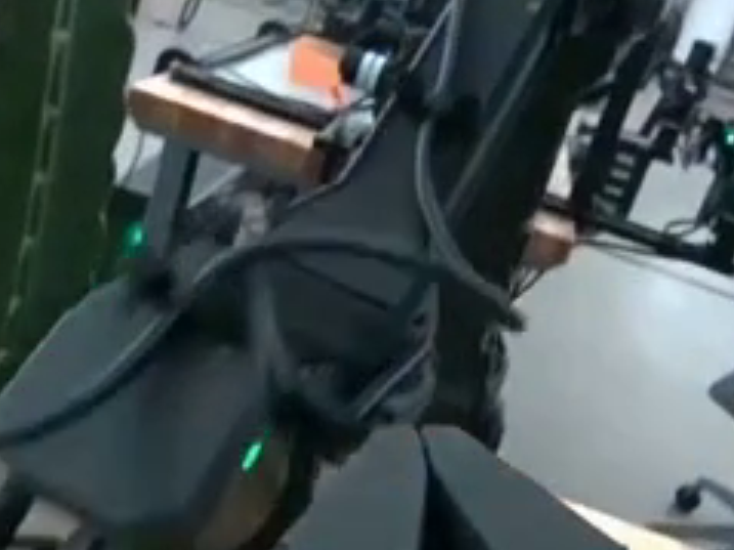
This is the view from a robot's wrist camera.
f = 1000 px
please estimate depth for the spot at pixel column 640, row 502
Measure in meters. 2.67
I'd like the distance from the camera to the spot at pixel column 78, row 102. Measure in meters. 0.47
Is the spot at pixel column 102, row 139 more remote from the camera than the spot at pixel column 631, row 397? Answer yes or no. No.
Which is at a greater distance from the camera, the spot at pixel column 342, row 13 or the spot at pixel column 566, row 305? spot at pixel column 566, row 305
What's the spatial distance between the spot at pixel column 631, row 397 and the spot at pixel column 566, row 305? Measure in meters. 0.71
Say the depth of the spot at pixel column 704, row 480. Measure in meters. 2.87
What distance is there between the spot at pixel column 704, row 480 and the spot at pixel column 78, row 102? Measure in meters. 2.73
